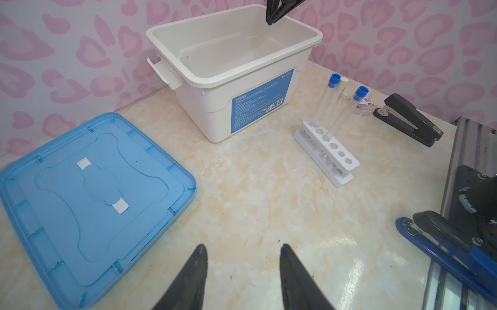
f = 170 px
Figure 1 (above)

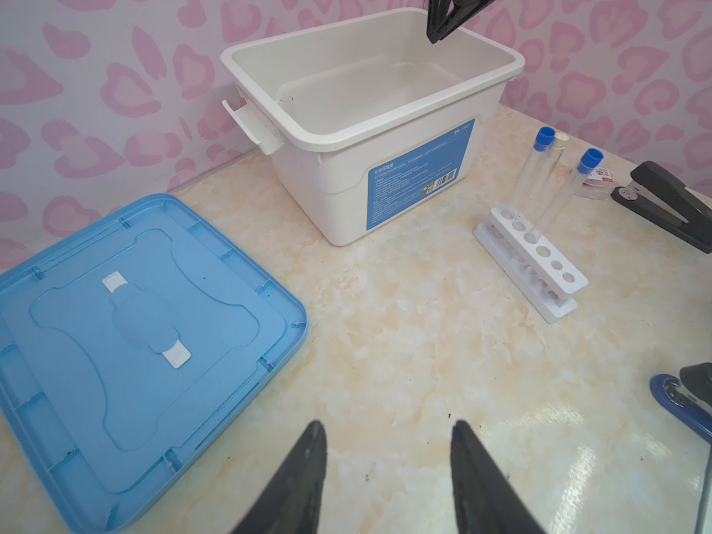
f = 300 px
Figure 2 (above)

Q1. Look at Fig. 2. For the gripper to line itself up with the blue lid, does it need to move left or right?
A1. left

